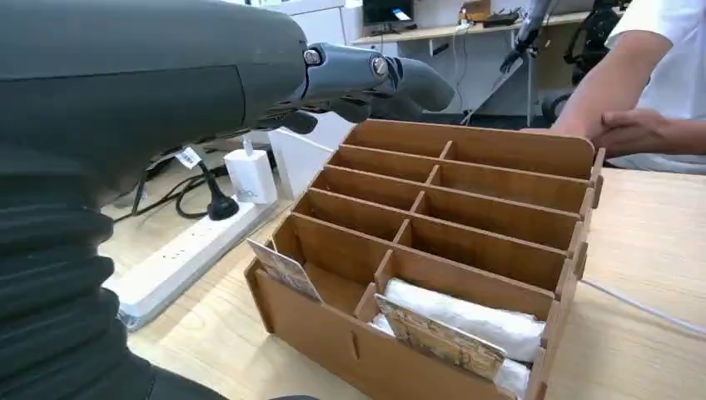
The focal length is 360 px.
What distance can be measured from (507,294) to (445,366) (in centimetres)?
5.1

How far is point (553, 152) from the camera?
0.804ft

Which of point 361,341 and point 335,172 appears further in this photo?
point 335,172

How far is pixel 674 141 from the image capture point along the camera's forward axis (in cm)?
51.7

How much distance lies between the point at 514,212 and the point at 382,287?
0.312ft

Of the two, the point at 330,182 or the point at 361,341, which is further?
the point at 330,182

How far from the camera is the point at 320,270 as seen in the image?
11.97 inches

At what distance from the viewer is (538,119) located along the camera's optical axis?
103.35 inches

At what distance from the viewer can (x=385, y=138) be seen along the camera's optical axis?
0.327m

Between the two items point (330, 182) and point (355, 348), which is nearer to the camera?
point (355, 348)

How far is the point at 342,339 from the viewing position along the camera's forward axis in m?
0.230

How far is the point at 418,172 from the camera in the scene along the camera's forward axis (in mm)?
284

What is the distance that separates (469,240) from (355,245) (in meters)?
0.077

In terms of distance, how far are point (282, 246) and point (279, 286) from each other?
46 mm

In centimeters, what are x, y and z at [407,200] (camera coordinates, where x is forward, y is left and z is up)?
(27.2, -4.2, 0.1)

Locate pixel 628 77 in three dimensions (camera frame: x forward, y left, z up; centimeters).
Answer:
(56.9, -43.9, 19.9)

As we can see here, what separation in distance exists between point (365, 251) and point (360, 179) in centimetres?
6.4

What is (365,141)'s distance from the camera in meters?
0.341

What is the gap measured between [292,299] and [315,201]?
0.086 m

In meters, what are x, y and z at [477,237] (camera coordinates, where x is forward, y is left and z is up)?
(0.221, -0.077, -0.022)

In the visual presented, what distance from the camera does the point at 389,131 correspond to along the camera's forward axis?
32.0 centimetres
